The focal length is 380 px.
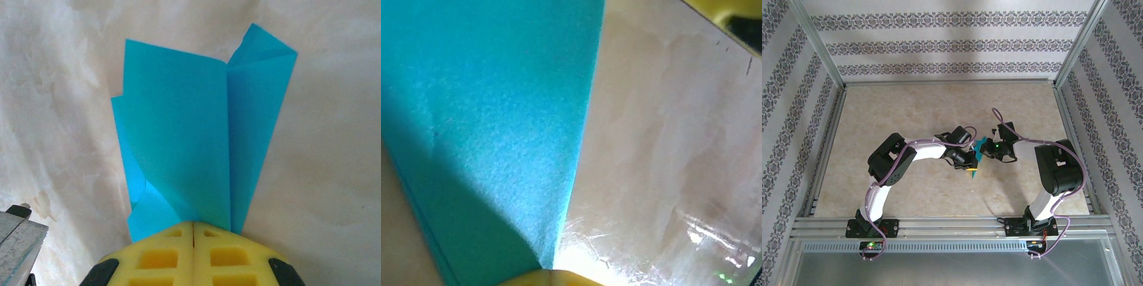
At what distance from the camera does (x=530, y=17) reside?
0.215ft

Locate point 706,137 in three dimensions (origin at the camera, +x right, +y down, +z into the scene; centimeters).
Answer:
(4.9, -0.2, 14.0)

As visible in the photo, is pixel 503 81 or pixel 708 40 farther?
pixel 708 40

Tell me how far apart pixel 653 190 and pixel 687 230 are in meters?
0.047

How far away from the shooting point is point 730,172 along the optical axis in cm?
17.2

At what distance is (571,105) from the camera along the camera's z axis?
0.080 metres

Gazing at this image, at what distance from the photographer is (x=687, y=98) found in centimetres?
11.8

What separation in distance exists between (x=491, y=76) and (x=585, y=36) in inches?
0.90

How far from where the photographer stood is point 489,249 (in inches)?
2.98

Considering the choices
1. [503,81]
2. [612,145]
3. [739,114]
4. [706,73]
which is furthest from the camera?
[739,114]

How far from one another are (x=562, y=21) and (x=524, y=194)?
35mm

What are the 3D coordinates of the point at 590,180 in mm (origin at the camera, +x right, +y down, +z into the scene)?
(5, 9, 95)

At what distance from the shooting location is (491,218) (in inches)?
2.89

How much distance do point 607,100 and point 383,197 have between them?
0.053 m

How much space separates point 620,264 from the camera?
123 mm

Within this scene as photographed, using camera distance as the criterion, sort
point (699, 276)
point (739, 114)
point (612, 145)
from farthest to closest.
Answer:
point (699, 276), point (739, 114), point (612, 145)

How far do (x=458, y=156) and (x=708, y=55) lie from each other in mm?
86

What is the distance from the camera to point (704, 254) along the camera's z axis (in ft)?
0.618

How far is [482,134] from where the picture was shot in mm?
66

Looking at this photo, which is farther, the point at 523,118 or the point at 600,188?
the point at 600,188

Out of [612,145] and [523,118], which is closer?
[523,118]

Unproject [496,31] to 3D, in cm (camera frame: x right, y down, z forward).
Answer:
(-1.2, -1.8, 6.2)

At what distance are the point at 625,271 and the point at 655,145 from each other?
0.148ft
